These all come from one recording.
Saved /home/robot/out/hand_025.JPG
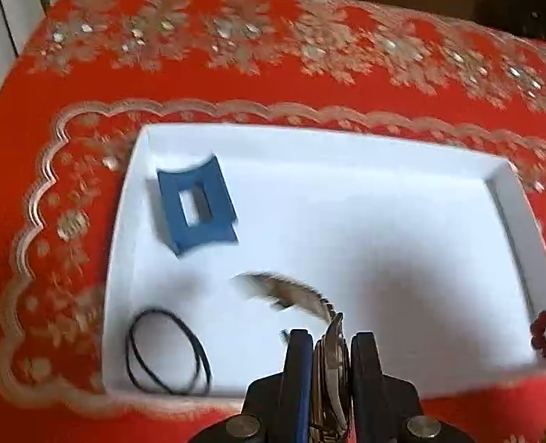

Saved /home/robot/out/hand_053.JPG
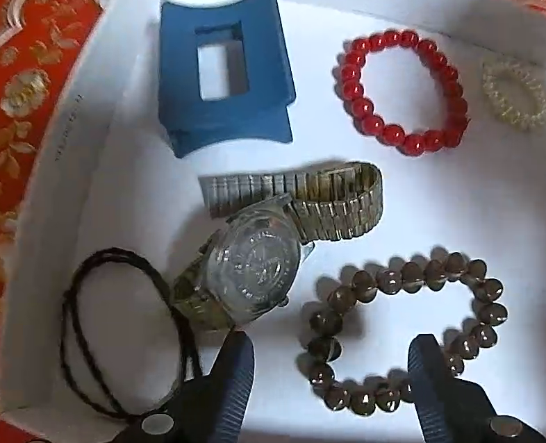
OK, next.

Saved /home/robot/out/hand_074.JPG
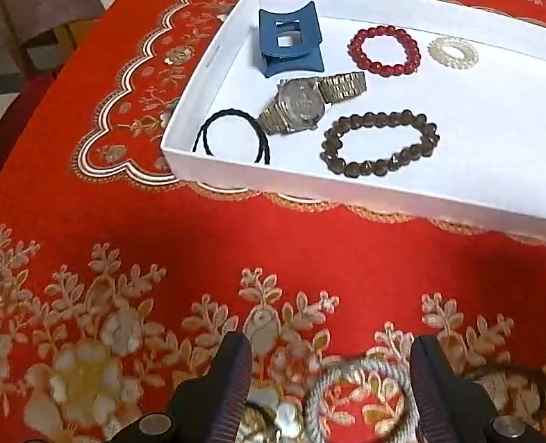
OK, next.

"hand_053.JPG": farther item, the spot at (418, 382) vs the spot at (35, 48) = spot at (35, 48)
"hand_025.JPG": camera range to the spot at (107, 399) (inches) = 9.7
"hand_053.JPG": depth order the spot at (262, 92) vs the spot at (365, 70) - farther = spot at (365, 70)
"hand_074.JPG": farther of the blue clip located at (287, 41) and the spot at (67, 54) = spot at (67, 54)
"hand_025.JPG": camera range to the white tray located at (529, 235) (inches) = 13.1
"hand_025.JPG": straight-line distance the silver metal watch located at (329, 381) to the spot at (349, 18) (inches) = 21.1
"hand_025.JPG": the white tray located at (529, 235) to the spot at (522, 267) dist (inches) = 1.2
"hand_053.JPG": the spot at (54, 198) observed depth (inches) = 5.4
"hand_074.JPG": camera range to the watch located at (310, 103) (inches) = 11.2
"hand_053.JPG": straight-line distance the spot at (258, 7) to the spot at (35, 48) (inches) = 4.8
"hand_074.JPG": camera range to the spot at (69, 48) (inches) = 50.5
